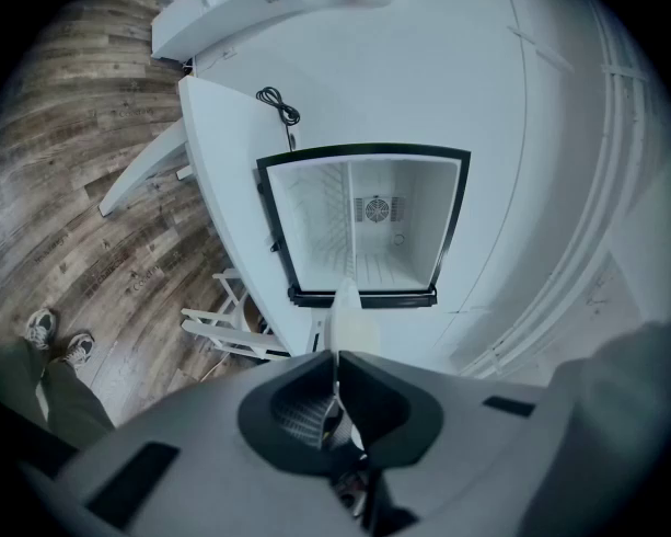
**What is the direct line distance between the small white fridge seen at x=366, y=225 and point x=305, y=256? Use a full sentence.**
From the small white fridge seen at x=366, y=225 to point x=305, y=256 it is 9.9 in.

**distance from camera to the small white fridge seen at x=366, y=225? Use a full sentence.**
The estimated depth of the small white fridge seen at x=366, y=225 from the camera is 23.6 in.

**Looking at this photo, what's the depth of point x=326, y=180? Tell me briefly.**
In camera coordinates, point x=326, y=180 has a depth of 20.0 in.

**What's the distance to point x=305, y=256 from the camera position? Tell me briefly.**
From the lens, point x=305, y=256 is about 22.1 in away.

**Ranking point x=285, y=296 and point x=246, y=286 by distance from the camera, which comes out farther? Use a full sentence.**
Looking at point x=285, y=296 and point x=246, y=286, the one further back is point x=285, y=296.

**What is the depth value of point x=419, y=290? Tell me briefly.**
Point x=419, y=290 has a depth from the camera of 19.6 in.

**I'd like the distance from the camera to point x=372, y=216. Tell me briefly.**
The camera sees point x=372, y=216 at a depth of 22.2 in.

